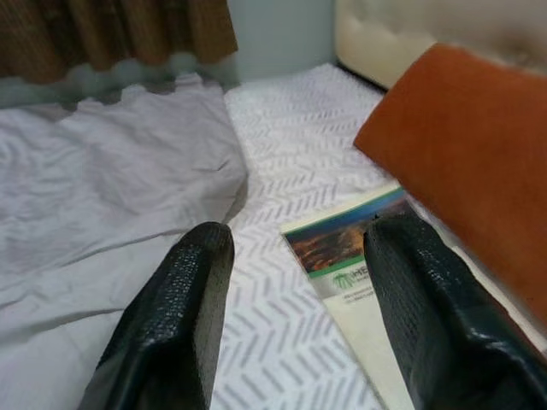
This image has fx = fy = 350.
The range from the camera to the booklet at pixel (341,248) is 47.6 centimetres.
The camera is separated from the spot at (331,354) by 36.5 centimetres.
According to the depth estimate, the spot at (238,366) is 36.1 centimetres from the camera.
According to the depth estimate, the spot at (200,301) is 6.5 centimetres from the camera.
